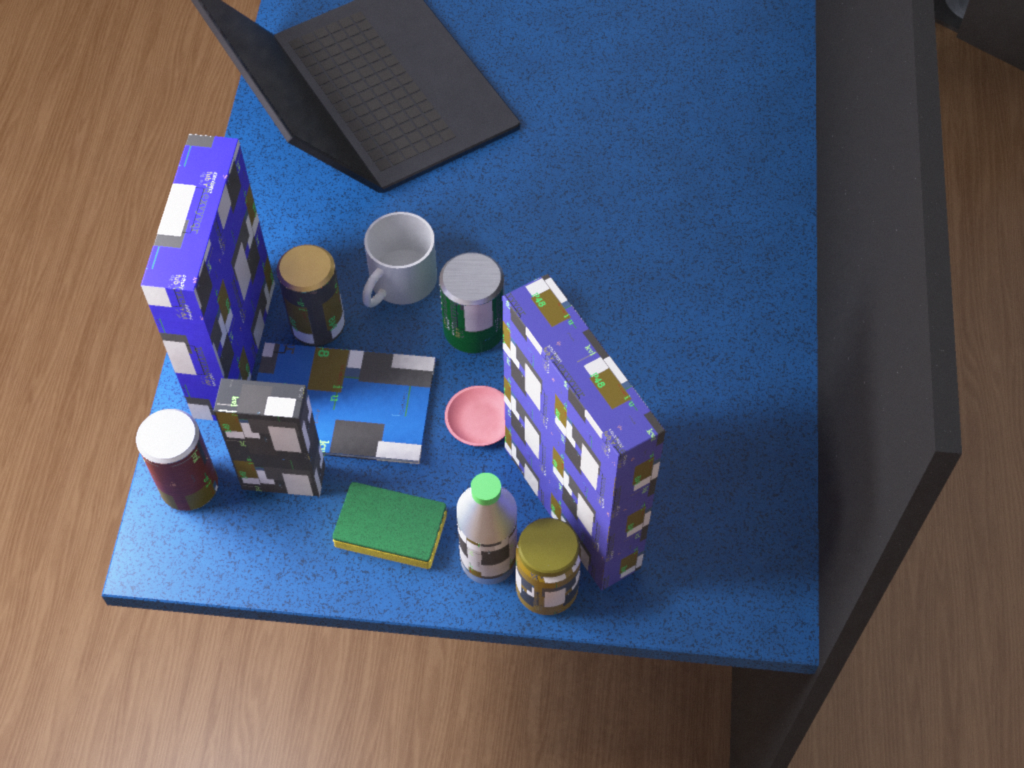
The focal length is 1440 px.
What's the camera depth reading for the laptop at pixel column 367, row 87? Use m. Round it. roughly 1.9 m
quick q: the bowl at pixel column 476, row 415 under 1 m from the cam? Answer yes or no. no
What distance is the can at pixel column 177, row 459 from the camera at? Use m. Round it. roughly 1.5 m
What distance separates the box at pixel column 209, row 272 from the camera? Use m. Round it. roughly 1.5 m
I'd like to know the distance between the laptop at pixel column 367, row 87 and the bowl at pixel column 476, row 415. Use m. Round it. roughly 0.5 m
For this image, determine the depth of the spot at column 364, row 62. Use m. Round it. roughly 1.9 m
